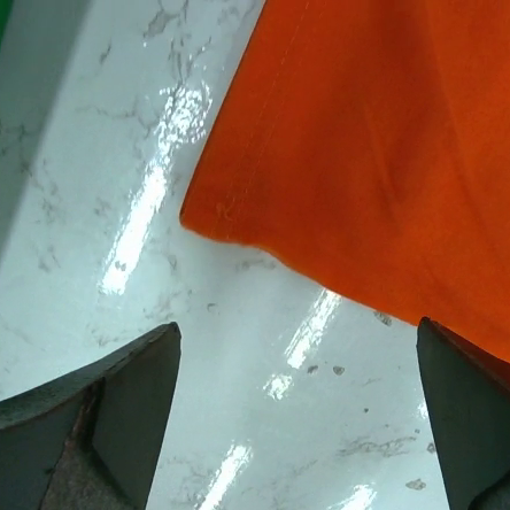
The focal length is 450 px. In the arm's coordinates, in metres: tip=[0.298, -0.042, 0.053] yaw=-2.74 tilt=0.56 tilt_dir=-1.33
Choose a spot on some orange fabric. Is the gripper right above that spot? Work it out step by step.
Orange fabric: pixel (449, 160)
Going straight down, the gripper lands at: (287, 286)
Error right in the image ≈ 0.064 m
Error up in the image ≈ 0.052 m
Image right, in the arm's axes = (cos(yaw), sin(yaw)) = (cos(-2.74), sin(-2.74)) = (-0.920, -0.391)
Image up, in the arm's axes = (-sin(yaw), cos(yaw)) = (0.391, -0.920)
Move = error right × image right + error up × image up = 0.064 × (-0.920, -0.391) + 0.052 × (0.391, -0.920) = (-0.039, -0.073) m
New position = tip + move = (0.298, -0.042) + (-0.039, -0.073) = (0.259, -0.115) m
Distance to move = √((-0.039)² + (-0.073)²) = 0.083 m
Lined up (within 0.02 m)? 0.083 ≥ 0.02, so no
